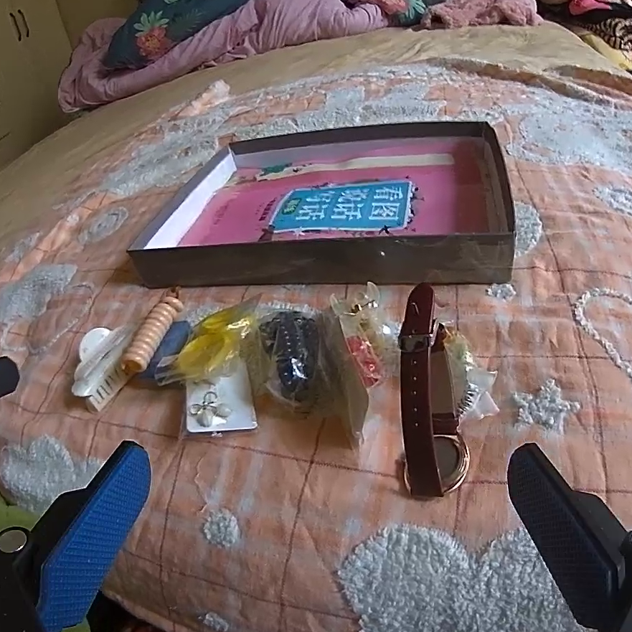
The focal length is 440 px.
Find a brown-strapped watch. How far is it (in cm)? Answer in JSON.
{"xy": [424, 392], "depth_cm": 18.6}
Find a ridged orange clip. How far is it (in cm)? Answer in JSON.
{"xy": [151, 334], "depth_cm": 27.0}
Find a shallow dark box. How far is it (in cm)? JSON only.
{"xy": [334, 267], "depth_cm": 30.5}
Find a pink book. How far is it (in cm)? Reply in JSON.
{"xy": [334, 204], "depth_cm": 39.1}
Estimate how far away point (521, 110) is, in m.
0.528
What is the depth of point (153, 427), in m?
0.259
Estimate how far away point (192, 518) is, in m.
0.220
